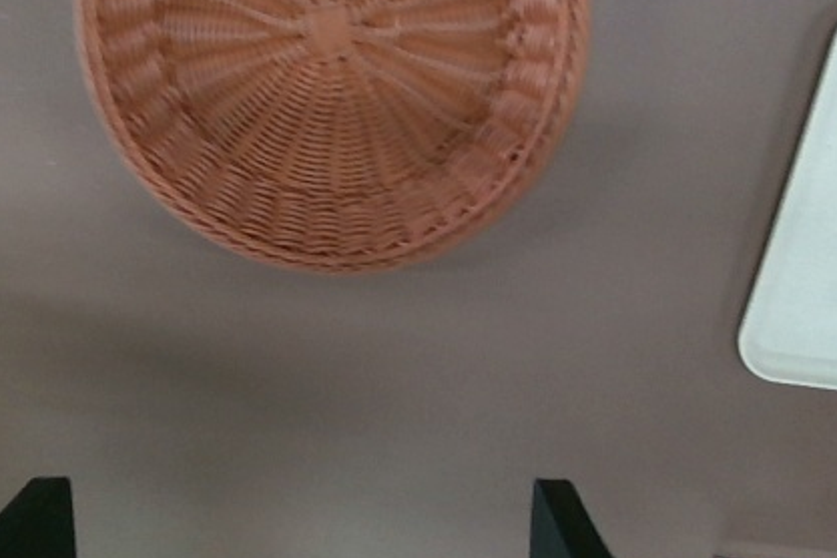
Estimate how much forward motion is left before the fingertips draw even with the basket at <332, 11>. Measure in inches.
roughly 13.6 inches
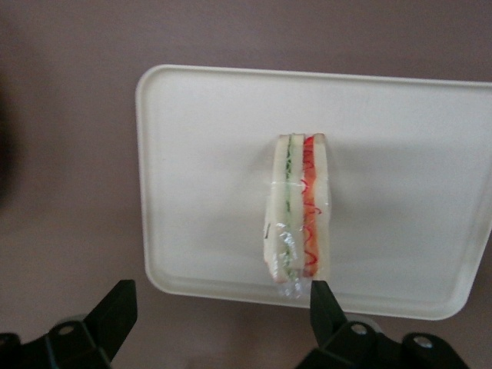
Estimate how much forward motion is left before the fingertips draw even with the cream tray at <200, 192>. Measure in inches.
roughly 7.1 inches
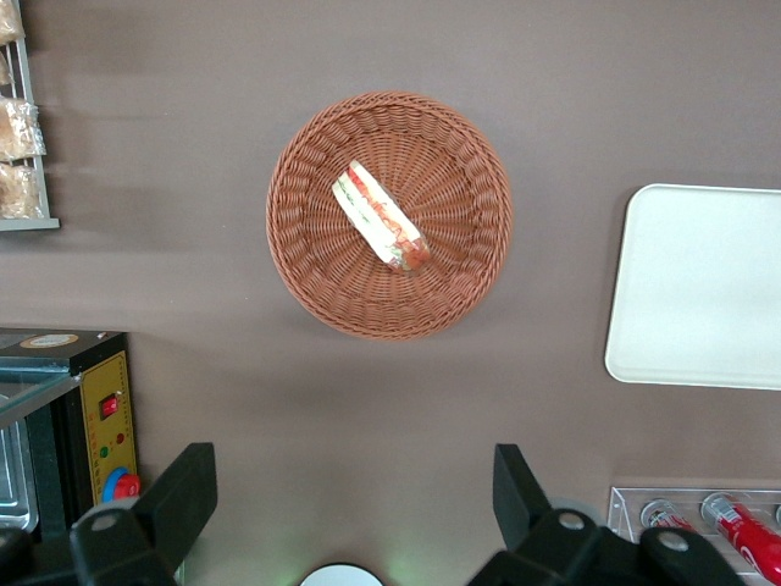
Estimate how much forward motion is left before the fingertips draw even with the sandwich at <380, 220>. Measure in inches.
roughly 14.5 inches
